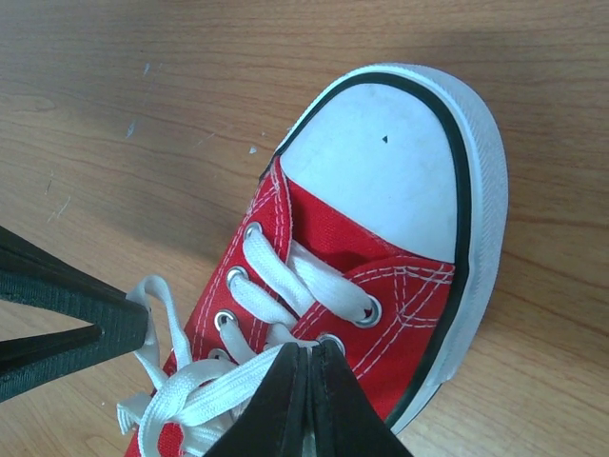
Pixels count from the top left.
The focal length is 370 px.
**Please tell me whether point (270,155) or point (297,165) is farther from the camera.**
point (270,155)

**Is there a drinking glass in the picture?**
No, there is no drinking glass in view.

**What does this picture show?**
It shows a red sneaker with a white toe cap and white laces on a wooden surface, with dark gripper fingers at the laces.

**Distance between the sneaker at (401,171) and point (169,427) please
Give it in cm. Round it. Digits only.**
11

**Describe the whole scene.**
A red canvas sneaker with a white toe and white laces sits on a brown wood-grain surface. Dark gripper fingers reach in from the left and bottom edges, close to the looped laces. The surface has a few light scuffs or specks on it.

